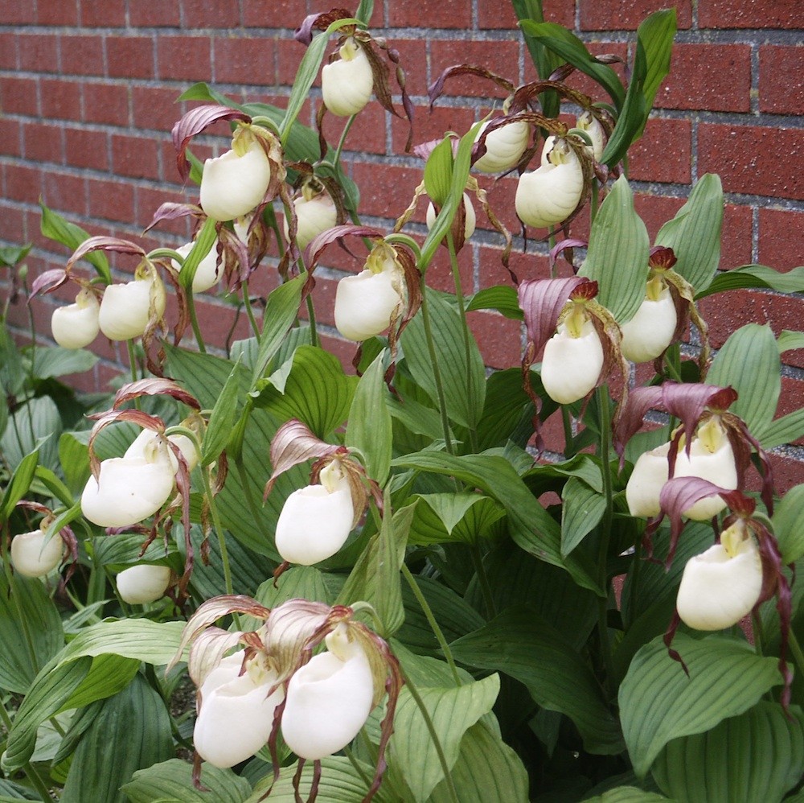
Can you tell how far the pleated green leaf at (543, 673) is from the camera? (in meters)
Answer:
Maybe 1.09m.
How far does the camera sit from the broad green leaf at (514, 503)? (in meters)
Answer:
Maybe 1.08m.
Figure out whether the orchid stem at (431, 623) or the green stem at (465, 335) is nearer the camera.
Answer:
The nearer one is the orchid stem.
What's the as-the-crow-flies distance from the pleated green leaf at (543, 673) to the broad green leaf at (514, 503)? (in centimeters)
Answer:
Best guess: 12cm.
